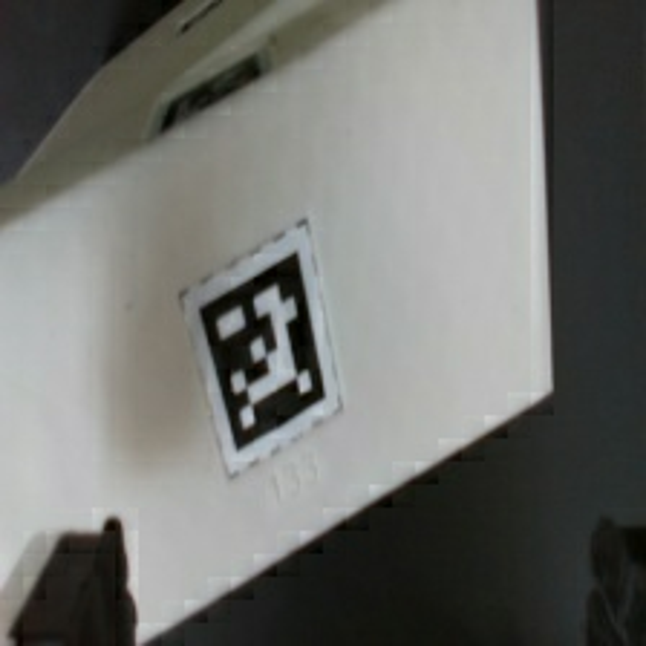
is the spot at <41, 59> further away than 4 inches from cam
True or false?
true
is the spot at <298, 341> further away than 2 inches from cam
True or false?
true
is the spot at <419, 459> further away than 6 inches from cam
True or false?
false
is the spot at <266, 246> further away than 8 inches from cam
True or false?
false
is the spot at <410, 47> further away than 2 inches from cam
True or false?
true
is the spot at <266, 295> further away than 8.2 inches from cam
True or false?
false
